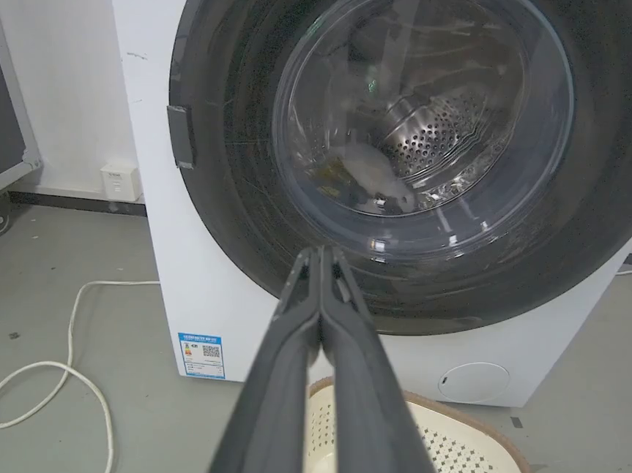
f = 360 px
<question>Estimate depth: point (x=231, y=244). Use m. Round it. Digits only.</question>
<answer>0.43</answer>
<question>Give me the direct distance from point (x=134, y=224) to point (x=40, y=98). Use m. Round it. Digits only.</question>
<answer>0.42</answer>
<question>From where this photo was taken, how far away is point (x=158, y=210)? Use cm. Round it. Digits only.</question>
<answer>45</answer>
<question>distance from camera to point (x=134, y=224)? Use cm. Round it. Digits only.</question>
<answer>111</answer>
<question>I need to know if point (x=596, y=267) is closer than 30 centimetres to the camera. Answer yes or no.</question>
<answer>No.</answer>
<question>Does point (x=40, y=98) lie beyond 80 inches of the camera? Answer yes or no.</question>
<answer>No.</answer>
